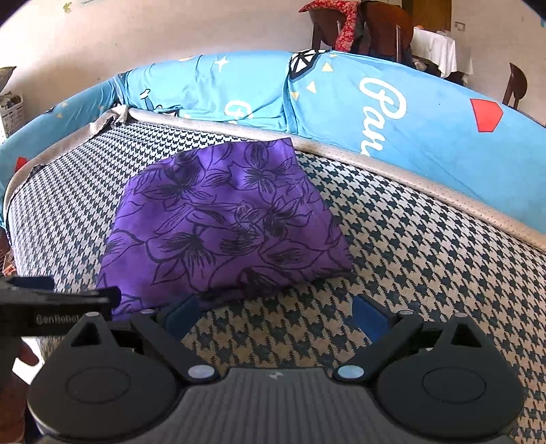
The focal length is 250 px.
The purple floral garment at (225, 218) appears at a camera distance of 267 millimeters.
In this image, the depth of the spot at (177, 109) is roughly 581 millimeters.
The spot at (362, 359) and the purple floral garment at (225, 218) are 226 millimeters apart.
Out of the spot at (369, 33) and the spot at (292, 280), the one further from the camera is the spot at (369, 33).
Checking the spot at (331, 63) against the spot at (312, 249), the farther from the camera turns out to be the spot at (331, 63).
The distance between the lens and the spot at (310, 342) is 211 millimeters.
